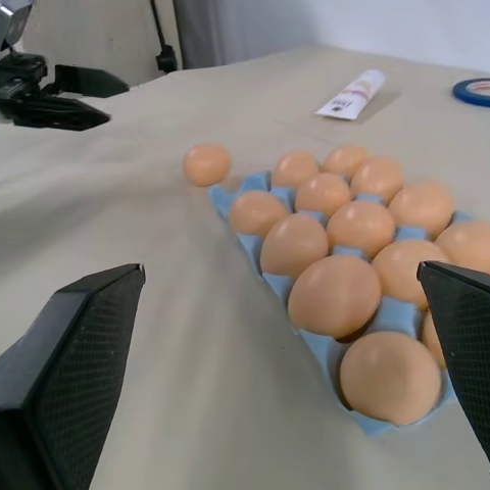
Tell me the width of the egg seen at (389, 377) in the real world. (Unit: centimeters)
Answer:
I'd estimate 4.2 centimeters.
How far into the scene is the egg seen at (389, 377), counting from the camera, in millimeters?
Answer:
About 170 millimeters from the camera.
